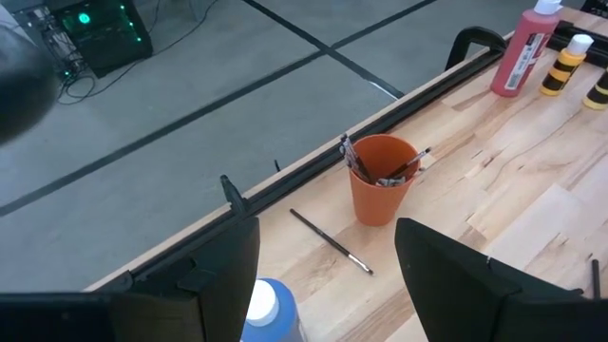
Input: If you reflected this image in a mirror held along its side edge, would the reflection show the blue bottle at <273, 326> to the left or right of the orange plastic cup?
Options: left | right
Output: right
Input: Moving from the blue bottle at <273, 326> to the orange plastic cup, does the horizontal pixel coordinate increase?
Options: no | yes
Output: yes
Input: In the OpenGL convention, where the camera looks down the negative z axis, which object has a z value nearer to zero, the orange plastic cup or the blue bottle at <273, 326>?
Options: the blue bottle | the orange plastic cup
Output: the blue bottle
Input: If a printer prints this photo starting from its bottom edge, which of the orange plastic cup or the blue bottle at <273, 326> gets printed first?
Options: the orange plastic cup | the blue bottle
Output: the blue bottle
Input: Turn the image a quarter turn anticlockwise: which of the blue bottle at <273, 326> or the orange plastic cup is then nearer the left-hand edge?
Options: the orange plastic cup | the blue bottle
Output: the orange plastic cup
